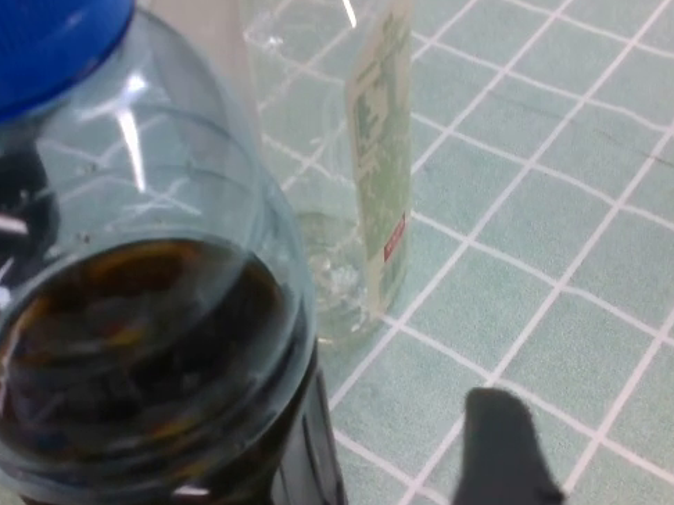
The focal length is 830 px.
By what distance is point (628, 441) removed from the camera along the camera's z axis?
0.26m

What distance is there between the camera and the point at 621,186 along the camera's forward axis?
327mm

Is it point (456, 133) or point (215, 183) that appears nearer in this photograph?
point (215, 183)

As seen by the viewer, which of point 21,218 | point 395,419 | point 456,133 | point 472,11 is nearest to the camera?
point 21,218

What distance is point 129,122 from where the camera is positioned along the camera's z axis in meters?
0.12

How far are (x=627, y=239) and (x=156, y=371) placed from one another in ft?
0.72

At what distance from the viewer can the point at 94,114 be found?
11.9 centimetres

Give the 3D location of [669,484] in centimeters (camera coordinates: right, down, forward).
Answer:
(10.0, 7.0, 24.9)

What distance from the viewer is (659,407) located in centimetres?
26.5

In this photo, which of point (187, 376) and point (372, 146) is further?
point (372, 146)

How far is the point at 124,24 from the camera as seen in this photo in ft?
0.39

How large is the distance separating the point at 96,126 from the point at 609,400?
0.665ft

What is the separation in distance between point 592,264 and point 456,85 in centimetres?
11.2

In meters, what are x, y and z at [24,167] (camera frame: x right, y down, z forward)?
(-0.043, -0.012, 0.119)

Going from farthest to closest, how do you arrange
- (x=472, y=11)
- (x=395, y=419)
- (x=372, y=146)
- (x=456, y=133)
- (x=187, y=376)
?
1. (x=472, y=11)
2. (x=456, y=133)
3. (x=395, y=419)
4. (x=372, y=146)
5. (x=187, y=376)

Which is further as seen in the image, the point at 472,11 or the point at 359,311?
the point at 472,11

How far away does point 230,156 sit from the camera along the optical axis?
143mm

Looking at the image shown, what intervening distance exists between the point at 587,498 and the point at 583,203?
0.397ft

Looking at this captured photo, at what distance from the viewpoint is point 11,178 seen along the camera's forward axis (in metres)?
0.12

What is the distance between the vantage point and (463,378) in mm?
278

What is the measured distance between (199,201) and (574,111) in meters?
0.26

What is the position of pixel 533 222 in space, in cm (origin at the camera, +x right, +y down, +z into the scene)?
(7.5, -1.1, 31.9)

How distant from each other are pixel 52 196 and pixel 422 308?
0.628 feet
